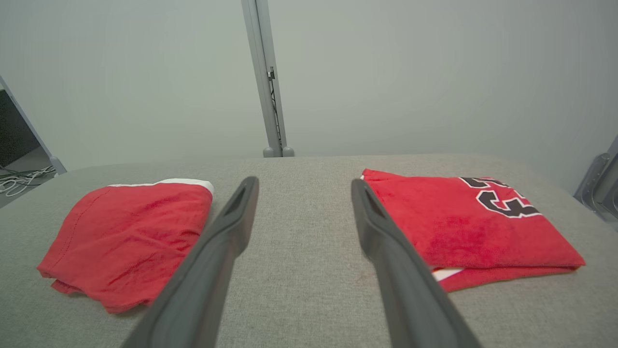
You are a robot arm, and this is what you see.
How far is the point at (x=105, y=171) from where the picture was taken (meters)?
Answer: 0.537 m
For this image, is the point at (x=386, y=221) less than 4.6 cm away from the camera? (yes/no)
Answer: no
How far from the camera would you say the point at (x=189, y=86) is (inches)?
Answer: 29.1 in
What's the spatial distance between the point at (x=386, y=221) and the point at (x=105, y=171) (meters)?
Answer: 0.672 m
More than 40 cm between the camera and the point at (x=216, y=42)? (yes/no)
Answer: yes
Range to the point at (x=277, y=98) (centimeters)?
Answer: 72.7 cm
